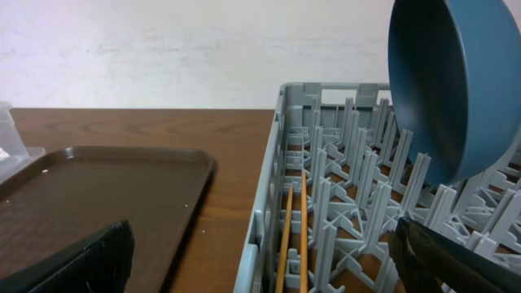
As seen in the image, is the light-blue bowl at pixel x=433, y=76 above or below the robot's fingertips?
Above.
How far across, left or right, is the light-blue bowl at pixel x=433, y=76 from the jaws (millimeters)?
Right 201 millimeters.
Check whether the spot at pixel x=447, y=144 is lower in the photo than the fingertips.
No.
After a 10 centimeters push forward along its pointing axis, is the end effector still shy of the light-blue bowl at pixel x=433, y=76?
Yes.
